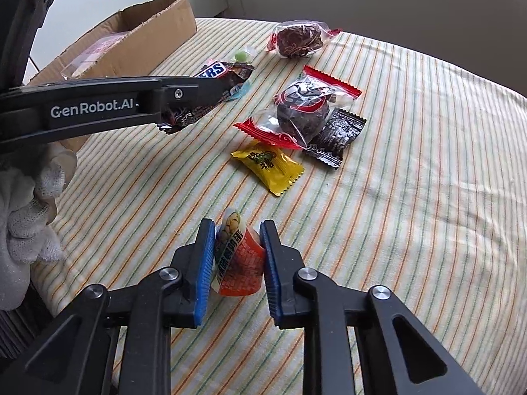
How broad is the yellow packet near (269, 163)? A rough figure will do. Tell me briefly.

2 cm or so.

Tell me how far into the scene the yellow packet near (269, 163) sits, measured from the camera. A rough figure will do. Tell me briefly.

About 16 cm.

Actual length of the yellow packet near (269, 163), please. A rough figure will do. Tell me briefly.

About 4 cm.

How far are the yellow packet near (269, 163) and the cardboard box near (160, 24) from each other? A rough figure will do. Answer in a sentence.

It comes to 22 cm.

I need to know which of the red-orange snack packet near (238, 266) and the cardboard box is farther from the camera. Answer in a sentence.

I think the cardboard box.

